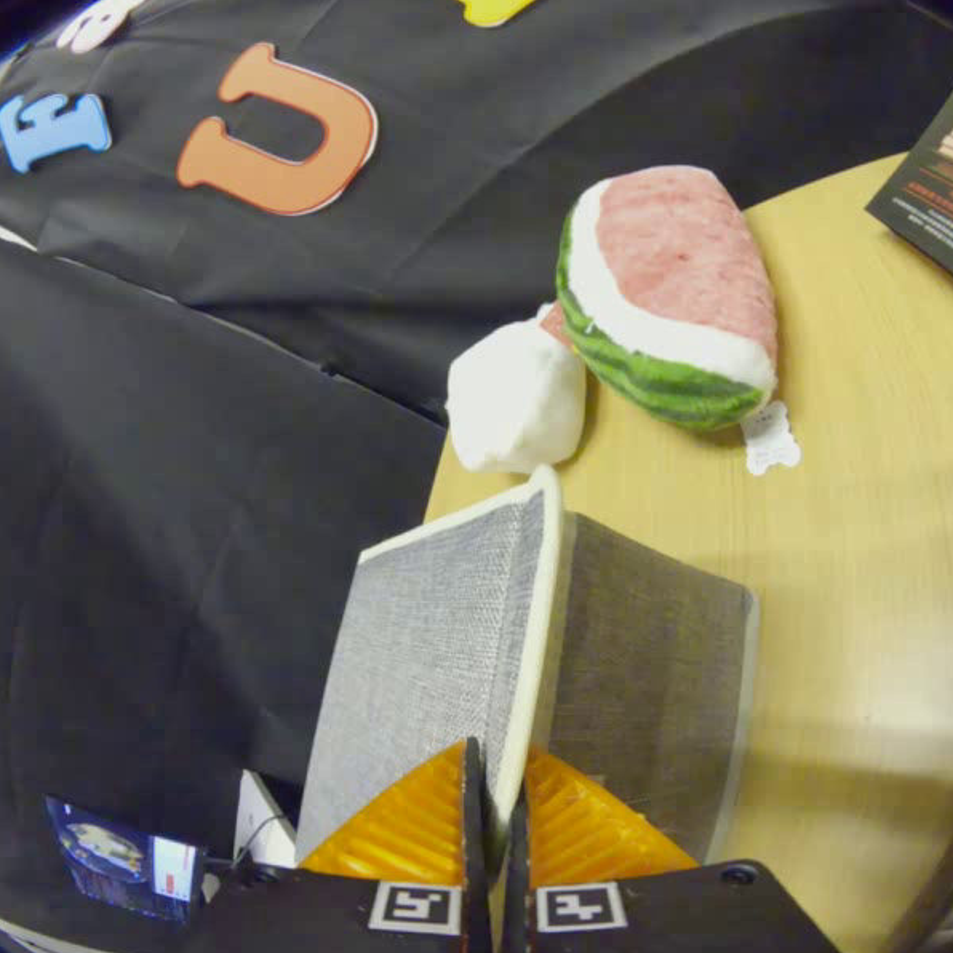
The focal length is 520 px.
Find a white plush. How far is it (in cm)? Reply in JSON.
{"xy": [515, 378], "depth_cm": 41.2}
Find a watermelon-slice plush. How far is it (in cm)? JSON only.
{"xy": [664, 290], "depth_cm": 27.5}
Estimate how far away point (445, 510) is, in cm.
65.6
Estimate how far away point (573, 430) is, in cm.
44.0
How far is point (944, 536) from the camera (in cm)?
19.8
